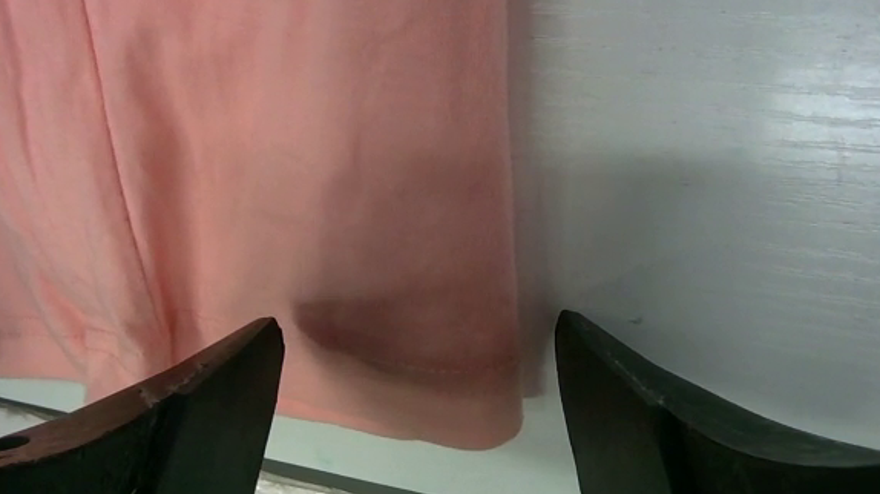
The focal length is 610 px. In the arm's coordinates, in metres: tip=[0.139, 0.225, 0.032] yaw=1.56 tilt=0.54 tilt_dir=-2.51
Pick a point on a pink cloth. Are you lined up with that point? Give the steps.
Pink cloth: at (227, 91)
Going straight down, the gripper lands at: (427, 319)
Gap right in the image ≈ -0.050 m
Gap up in the image ≈ 0.055 m
Image right, in the arm's axes = (cos(yaw), sin(yaw)) = (cos(1.56), sin(1.56)) = (0.011, 1.000)
Image up, in the arm's axes = (-sin(yaw), cos(yaw)) = (-1.000, 0.011)
Move = gap right × image right + gap up × image up = -0.050 × (0.011, 1.000) + 0.055 × (-1.000, 0.011) = (-0.056, -0.049) m
New position = tip + move = (0.139, 0.225) + (-0.056, -0.049) = (0.083, 0.176) m
Length of the move = √((-0.056)² + (-0.049)²) = 0.074 m
Lined up (within 0.02 m)? 0.074 ≥ 0.02, so no
